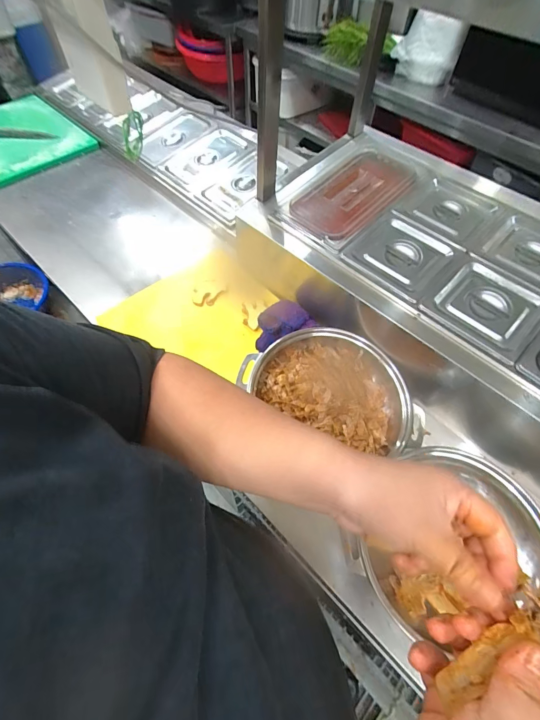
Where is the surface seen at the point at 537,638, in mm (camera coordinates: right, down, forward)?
(172, 179, 224)

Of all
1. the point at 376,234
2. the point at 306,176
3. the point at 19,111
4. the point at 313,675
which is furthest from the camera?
the point at 19,111

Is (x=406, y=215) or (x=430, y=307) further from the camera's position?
(x=406, y=215)

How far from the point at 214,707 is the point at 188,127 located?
1396 mm

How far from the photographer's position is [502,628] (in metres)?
0.24

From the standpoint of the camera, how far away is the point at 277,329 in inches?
28.75

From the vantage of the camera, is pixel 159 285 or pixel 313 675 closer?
pixel 313 675

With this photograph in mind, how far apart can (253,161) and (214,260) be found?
16.46 inches

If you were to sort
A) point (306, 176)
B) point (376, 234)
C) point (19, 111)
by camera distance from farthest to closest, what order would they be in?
1. point (19, 111)
2. point (306, 176)
3. point (376, 234)

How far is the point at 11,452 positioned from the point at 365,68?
39.27 inches

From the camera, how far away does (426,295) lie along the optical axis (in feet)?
2.06

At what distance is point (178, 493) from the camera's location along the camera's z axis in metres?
0.22

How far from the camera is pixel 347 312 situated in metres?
0.76

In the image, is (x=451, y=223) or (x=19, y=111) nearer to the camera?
(x=451, y=223)

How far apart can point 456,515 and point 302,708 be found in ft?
0.56

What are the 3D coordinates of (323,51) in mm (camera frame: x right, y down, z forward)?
(293, -1687, 1899)

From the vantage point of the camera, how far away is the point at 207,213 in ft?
3.27

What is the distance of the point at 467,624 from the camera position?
24.3 cm

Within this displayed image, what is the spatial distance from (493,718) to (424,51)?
226.1 centimetres

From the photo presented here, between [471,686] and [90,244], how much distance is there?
43.25 inches

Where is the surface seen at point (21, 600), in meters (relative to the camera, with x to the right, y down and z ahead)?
(-0.096, 0.093, 0.135)

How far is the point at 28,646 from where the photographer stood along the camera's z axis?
0.431 feet

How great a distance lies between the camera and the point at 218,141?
1.09m
